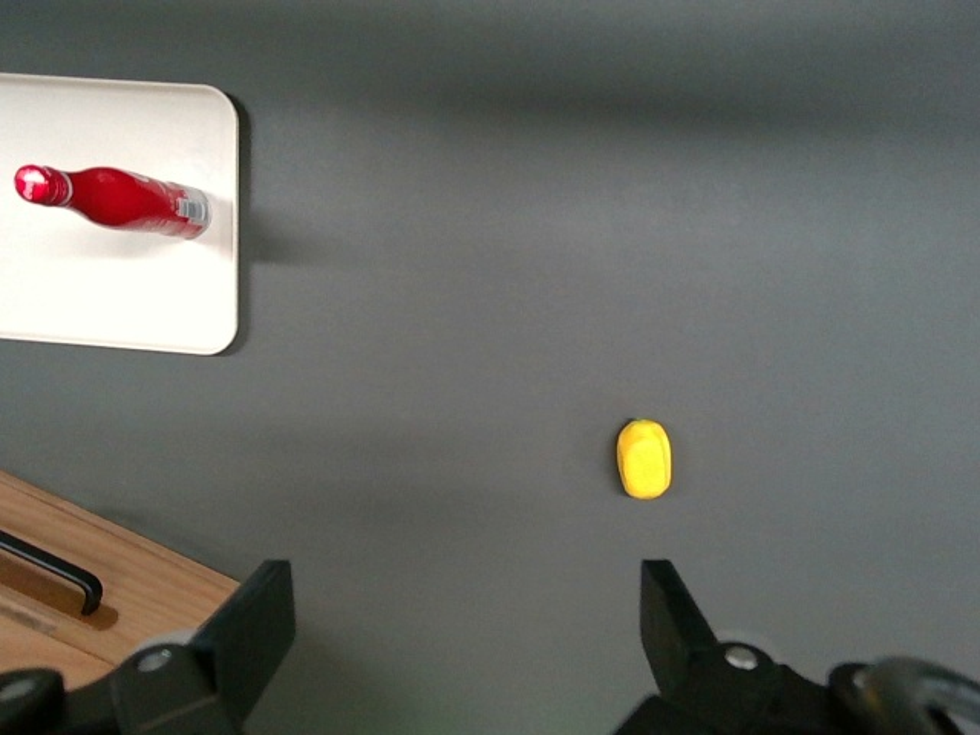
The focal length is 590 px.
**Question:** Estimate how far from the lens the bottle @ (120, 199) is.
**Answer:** 47.5 centimeters

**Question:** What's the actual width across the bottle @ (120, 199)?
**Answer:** 4.7 centimeters

